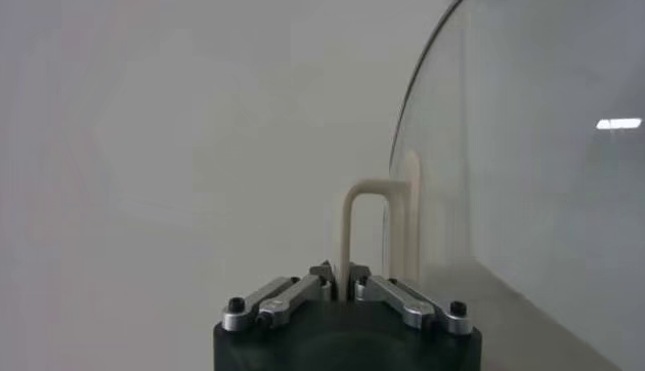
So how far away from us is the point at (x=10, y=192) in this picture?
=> 0.587 meters
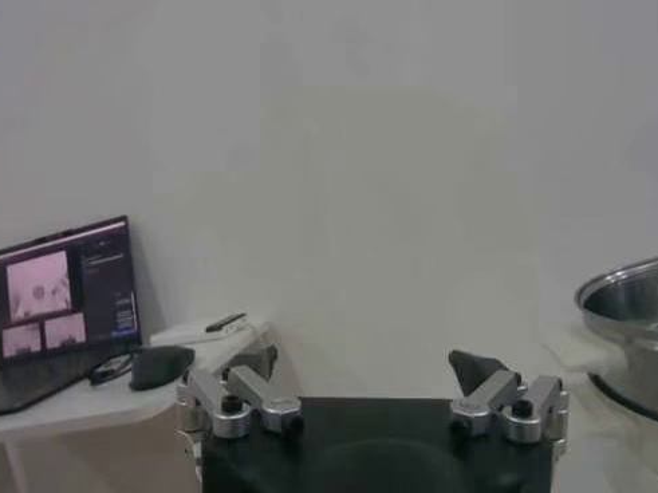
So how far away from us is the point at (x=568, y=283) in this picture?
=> 0.685 meters
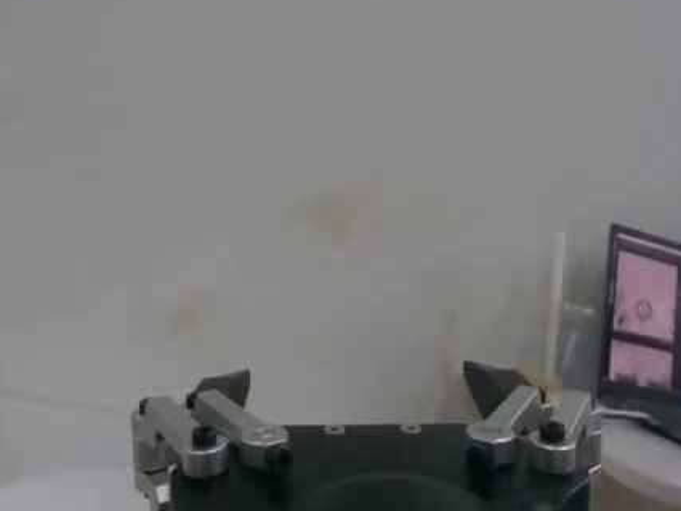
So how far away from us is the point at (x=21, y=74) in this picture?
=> 0.652 meters
